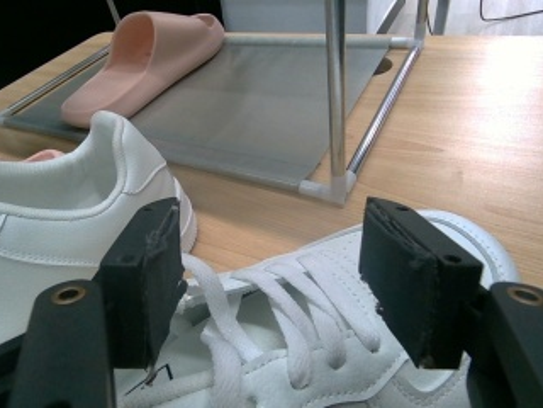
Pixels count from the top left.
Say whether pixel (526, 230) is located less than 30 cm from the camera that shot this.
yes
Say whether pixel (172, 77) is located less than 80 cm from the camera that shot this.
yes
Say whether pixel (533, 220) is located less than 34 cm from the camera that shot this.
yes
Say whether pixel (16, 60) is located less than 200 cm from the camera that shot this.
yes
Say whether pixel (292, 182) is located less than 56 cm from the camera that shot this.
yes
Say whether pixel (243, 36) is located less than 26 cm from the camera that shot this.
no
